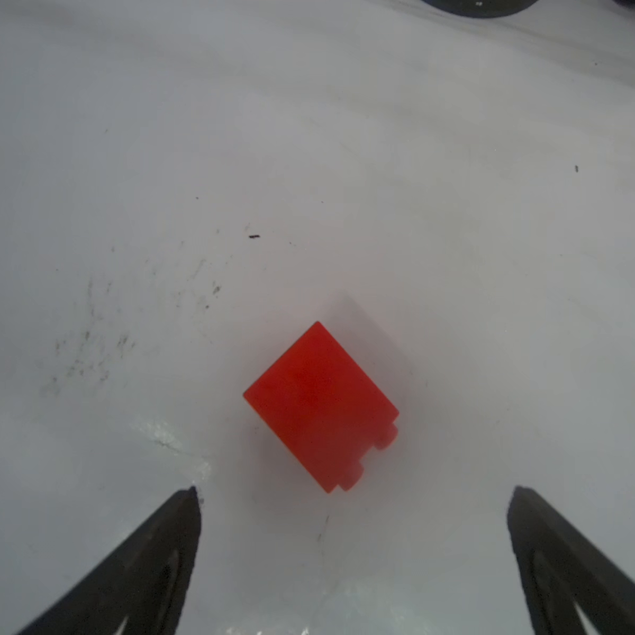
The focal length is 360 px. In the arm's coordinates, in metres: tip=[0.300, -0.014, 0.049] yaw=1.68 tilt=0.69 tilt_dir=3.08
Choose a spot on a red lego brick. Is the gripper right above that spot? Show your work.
Red lego brick: at (323, 406)
Where the gripper would land: (349, 494)
Error right in the picture ≈ -0.008 m
Error up in the picture ≈ 0.025 m
Picture right, in the arm's axes = (cos(yaw), sin(yaw)) = (cos(1.68), sin(1.68)) = (-0.109, 0.994)
Picture up, in the arm's axes = (-sin(yaw), cos(yaw)) = (-0.994, -0.109)
Move = error right · picture right + error up · picture up = -0.008 · (-0.109, 0.994) + 0.025 · (-0.994, -0.109) = (-0.024, -0.011) m
Goal = tip + move = (0.300, -0.014) + (-0.024, -0.011) = (0.276, -0.025) m
Distance to move = √((-0.024)² + (-0.011)²) = 0.026 m
Lined up (within 0.02 m)? 0.026 ≥ 0.02, so no
